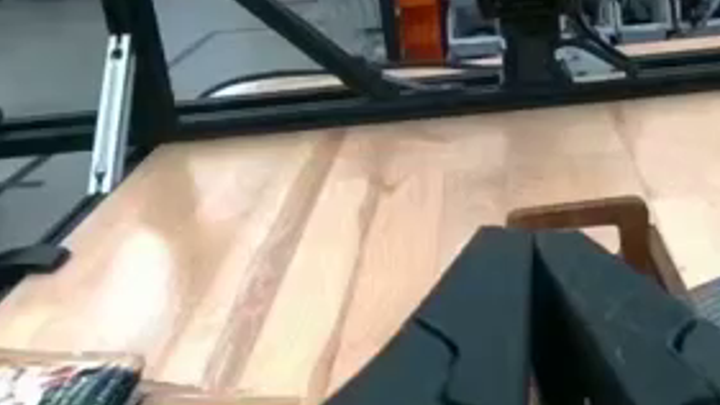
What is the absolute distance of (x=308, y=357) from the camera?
0.450 meters

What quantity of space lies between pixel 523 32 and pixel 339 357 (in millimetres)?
394

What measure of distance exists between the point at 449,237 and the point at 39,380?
24.8 cm

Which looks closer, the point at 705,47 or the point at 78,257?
the point at 78,257

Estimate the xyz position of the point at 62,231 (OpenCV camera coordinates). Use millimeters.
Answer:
(-218, 20, 654)

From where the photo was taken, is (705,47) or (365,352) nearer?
(365,352)

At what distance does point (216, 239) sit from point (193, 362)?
0.145m

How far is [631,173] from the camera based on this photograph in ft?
1.908

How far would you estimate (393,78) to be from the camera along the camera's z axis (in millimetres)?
774

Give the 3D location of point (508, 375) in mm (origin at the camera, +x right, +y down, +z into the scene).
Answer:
(12, 13, 67)

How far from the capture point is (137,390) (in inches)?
17.03

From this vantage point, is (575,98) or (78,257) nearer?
(78,257)

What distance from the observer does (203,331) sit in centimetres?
48.9

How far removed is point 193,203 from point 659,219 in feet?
1.134

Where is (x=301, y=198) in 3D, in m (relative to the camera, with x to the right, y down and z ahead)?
(-0.042, -0.004, 0.638)

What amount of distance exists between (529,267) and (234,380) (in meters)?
0.369

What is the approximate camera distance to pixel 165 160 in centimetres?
76.5

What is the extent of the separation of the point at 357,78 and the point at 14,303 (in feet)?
1.126

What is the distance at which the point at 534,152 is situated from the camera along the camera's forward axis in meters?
0.645

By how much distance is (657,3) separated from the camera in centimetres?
211.5

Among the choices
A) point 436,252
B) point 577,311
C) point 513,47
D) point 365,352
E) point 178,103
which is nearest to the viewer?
point 577,311

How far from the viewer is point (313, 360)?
1.464ft

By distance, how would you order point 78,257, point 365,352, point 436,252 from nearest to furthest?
point 365,352 → point 436,252 → point 78,257
